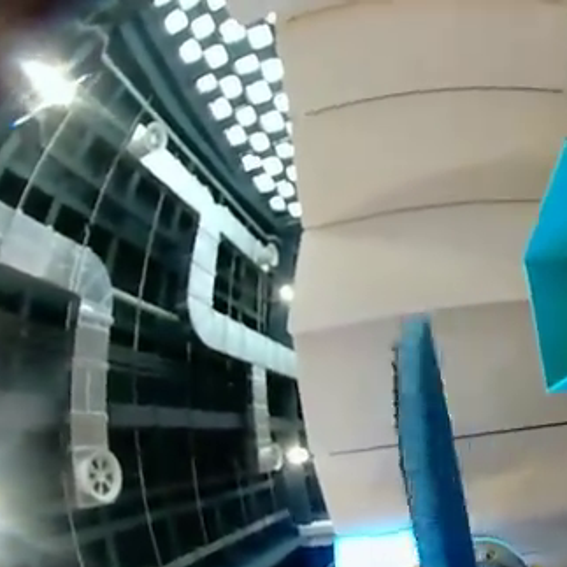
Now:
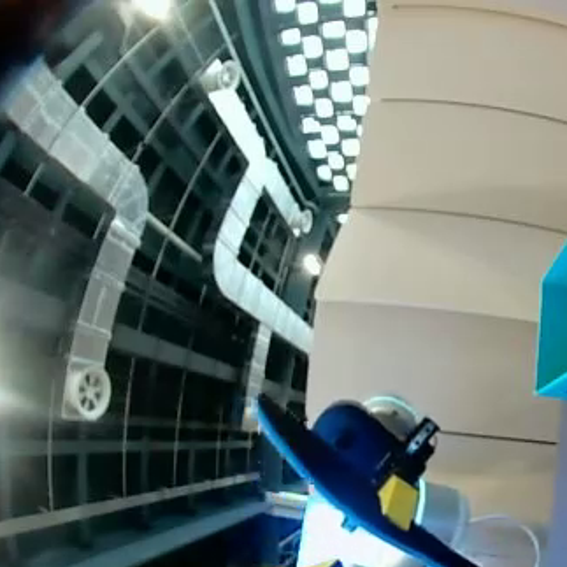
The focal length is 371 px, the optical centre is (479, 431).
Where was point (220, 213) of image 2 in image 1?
[184, 269]
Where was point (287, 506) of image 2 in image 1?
[323, 534]
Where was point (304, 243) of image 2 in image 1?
[276, 276]
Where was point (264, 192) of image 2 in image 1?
[222, 238]
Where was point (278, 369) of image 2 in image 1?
[280, 405]
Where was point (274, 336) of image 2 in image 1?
[269, 373]
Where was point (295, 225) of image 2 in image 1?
[262, 261]
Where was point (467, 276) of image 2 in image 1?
[443, 269]
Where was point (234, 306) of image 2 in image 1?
[222, 355]
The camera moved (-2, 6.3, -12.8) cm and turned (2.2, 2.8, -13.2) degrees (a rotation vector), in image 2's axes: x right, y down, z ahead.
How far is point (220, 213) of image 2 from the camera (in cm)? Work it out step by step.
Same point in image 1: (184, 269)
Lens distortion: too large to triangulate
Depth ≈ 336.5 cm
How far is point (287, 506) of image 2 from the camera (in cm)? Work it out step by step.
Same point in image 1: (323, 534)
Lens distortion: too large to triangulate
Depth ≈ 596.4 cm
